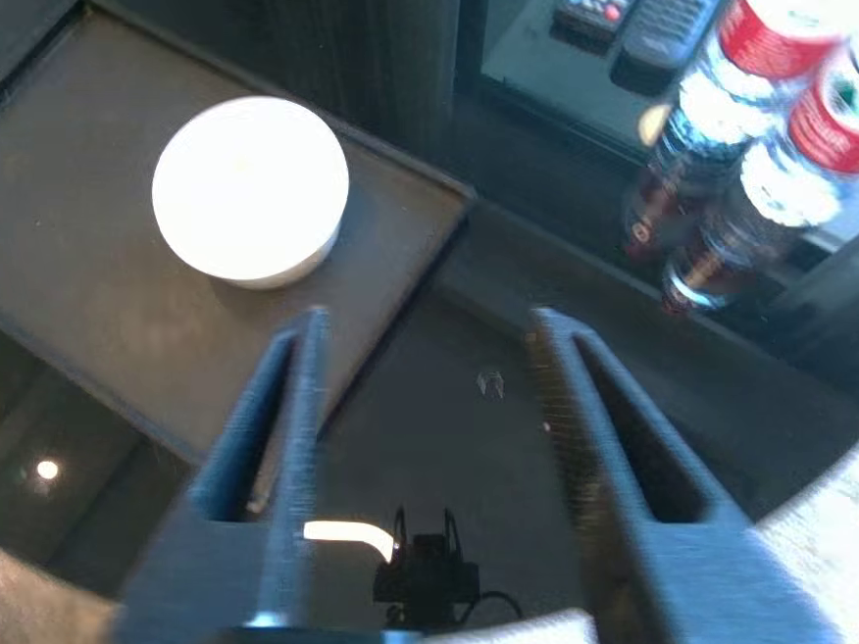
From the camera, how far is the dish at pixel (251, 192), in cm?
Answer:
Seen from the camera, the dish at pixel (251, 192) lies at a depth of 43.3 cm.
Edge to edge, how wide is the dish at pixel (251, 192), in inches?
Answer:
The estimated width of the dish at pixel (251, 192) is 4.9 in.
